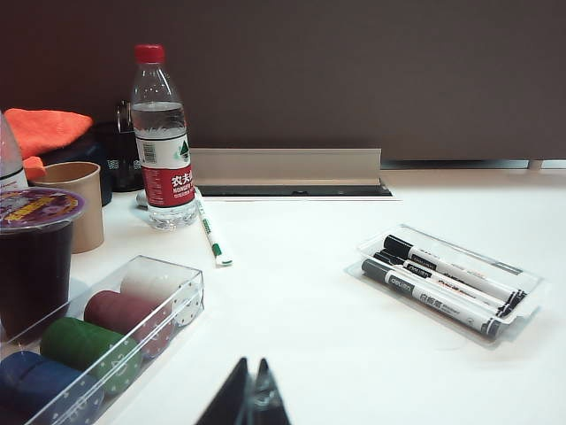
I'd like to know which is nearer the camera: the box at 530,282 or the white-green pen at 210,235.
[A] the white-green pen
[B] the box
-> B
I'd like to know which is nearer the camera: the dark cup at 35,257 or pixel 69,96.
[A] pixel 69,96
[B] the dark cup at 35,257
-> B
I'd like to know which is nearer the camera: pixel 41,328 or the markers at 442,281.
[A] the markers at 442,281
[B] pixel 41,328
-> B
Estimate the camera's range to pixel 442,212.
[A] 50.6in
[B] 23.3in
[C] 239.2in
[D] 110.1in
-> B
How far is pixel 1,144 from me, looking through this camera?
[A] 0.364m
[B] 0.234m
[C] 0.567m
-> A
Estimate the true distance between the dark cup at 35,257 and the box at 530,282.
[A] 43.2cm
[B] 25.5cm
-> A
